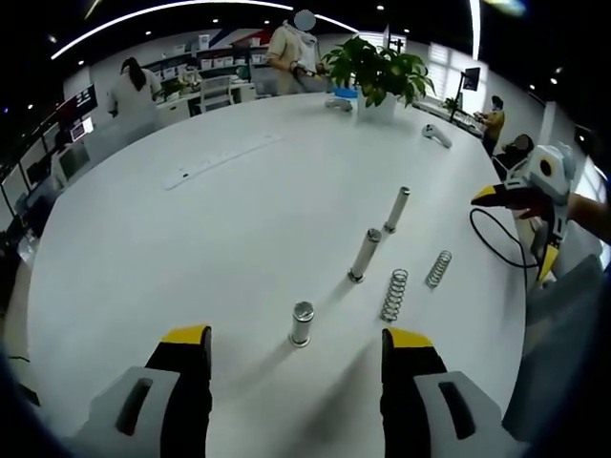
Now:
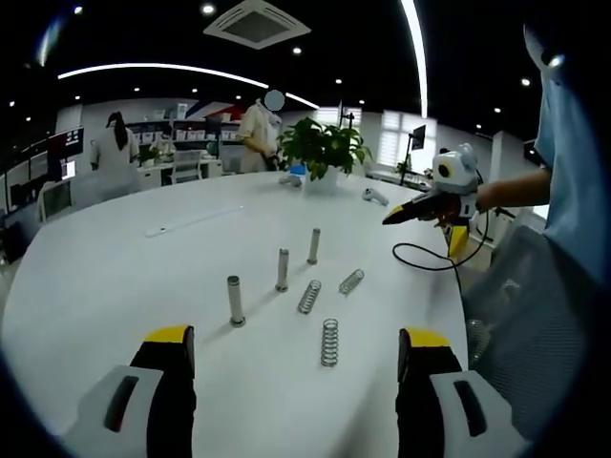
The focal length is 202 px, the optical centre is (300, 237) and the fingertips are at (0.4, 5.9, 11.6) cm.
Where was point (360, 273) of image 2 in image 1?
[447, 255]
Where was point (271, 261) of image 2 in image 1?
[332, 222]
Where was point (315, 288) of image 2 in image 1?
[401, 282]
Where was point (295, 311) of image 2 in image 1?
[375, 317]
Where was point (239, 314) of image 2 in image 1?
[303, 337]
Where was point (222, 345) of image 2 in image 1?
[282, 375]
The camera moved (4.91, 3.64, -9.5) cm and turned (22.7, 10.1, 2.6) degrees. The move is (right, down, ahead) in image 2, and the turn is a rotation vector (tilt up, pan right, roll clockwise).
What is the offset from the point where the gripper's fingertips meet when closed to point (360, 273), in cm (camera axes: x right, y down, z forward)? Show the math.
In image 1: (447, 255)
Lens distortion: noticeable, but triangulation still works here
Corrected for the turn = (447, 255) rotated by (-22.7, -10.1, -2.6) degrees = (413, 330)
Parallax in y = 330 - 273 = 57 px
Pixels from centre = 330 - 237 = 93 px
Depth = (focal length * move down - pixels from centre * move ahead) / parallax = (202 * 3.64 - 93 * (-9.5)) / 57 = (735.28 - (-883.5)) / 57 = 1618.78 / 57 = 28.4 cm
Right of the camera ≈ 8.8 cm
Down from the camera ≈ 5.3 cm
From the fingertips = (right, down, depth) - fingertips = (8.8, 5.3, 28.4) - (0.4, 5.9, 11.6) = (8.4, -0.6, 16.8) cm
Between the fingers? no
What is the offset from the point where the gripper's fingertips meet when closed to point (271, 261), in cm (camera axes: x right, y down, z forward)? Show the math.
In image 1: (332, 222)
Lens distortion: small
Corrected for the turn = (332, 222) rotated by (-22.7, -10.1, -2.6) degrees = (298, 304)
Parallax in y = 304 - 261 = 43 px
Pixels from centre = 304 - 237 = 67 px
Depth = (focal length * move down - pixels from centre * move ahead) / parallax = (202 * 3.64 - 67 * (-9.5)) / 43 = (735.28 - (-636.5)) / 43 = 1371.78 / 43 = 31.9 cm
Right of the camera = (x - centre x) * depth / focal length = (271 - 300) * 31.9 / 202 = -4.6 cm
Down from the camera = (y - centre y) * depth / focal length = (261 - 237) * 31.9 / 202 = 3.8 cm
From the fingertips = (right, down, depth) - fingertips = (-4.6, 3.8, 31.9) - (0.4, 5.9, 11.6) = (-5.0, -2.1, 20.3) cm
Between the fingers? no
